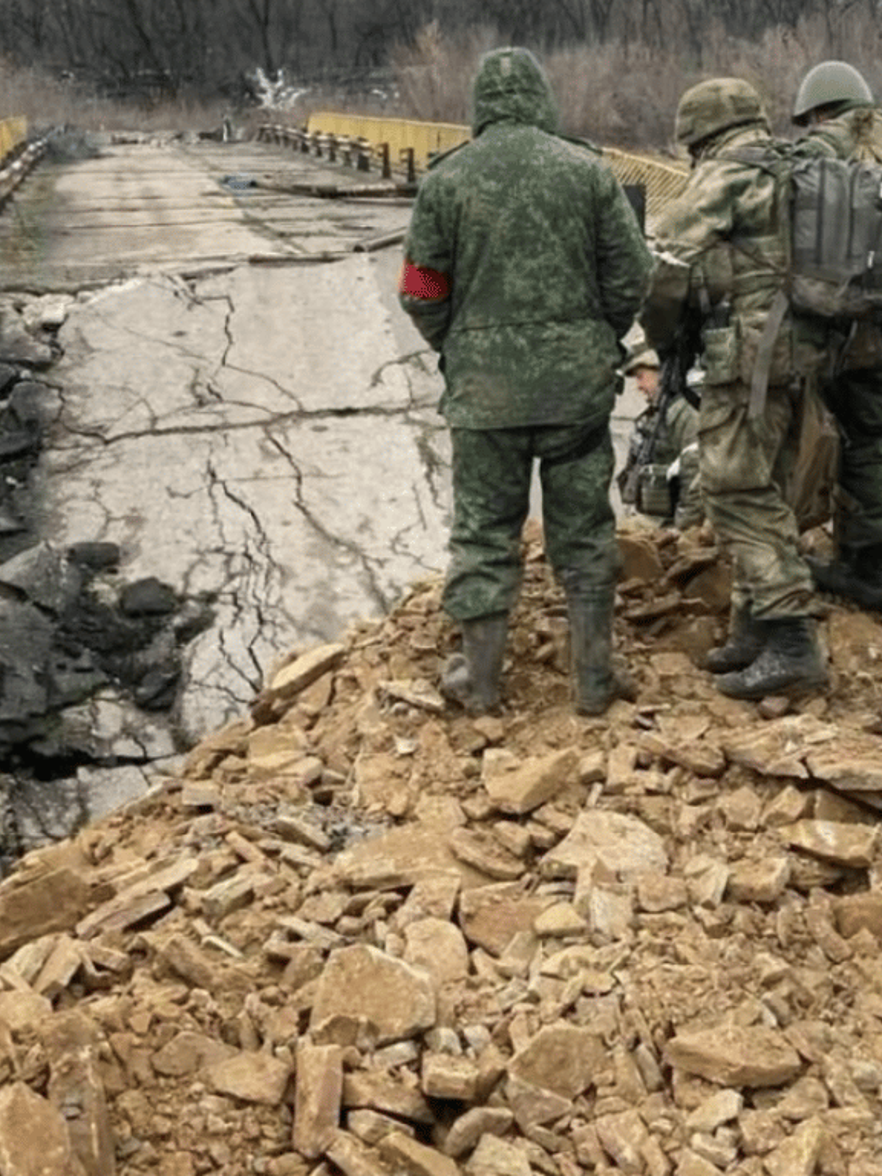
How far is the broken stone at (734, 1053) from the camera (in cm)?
272.3
